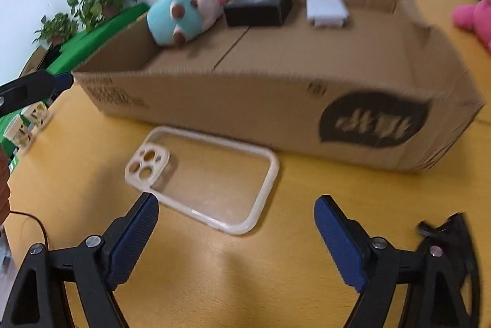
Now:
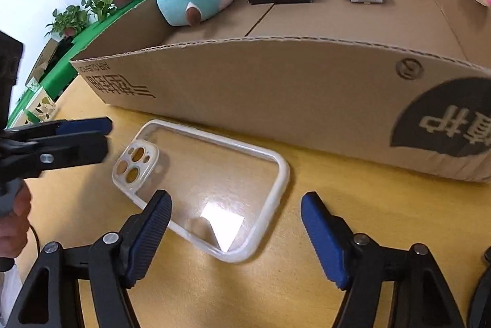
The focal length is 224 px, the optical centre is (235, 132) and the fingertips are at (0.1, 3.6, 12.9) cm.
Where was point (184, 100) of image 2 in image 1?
[176, 112]
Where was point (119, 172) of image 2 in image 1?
[131, 171]
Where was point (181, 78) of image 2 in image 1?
[171, 96]
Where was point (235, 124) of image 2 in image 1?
[224, 131]
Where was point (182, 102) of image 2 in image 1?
[174, 114]
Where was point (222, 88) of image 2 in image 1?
[201, 104]
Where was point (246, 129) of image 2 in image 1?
[233, 134]
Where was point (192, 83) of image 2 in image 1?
[179, 100]
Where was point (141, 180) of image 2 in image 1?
[154, 176]
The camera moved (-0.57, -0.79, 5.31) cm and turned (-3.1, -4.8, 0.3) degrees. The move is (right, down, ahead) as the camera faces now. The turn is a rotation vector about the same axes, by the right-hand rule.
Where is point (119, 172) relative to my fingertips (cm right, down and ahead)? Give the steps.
In image 1: (131, 171)
Lens distortion: too large to triangulate
Depth: about 18.8 cm
Right of the camera: about -11.0 cm
Down from the camera: about 3.8 cm
From the fingertips = (right, down, depth) - fingertips = (-11.0, 3.8, 18.8) - (0.1, 3.6, 12.9) = (-11.1, 0.2, 5.9) cm
Between the fingers? no
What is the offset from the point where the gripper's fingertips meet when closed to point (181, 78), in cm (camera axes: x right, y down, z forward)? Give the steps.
In image 1: (171, 96)
Lens distortion: small
With the camera's turn undone = (171, 96) rotated by (3.1, 4.8, -0.3) degrees = (190, 85)
Disparity in x = 190 - 181 = 9 px, too small to triangulate
Depth: about 13.0 cm
Right of the camera: about -3.3 cm
Down from the camera: about -3.2 cm
From the fingertips = (right, down, depth) - fingertips = (-3.3, -3.2, 13.0) - (0.1, 3.6, 12.9) = (-3.4, -6.8, 0.1) cm
Between the fingers? no
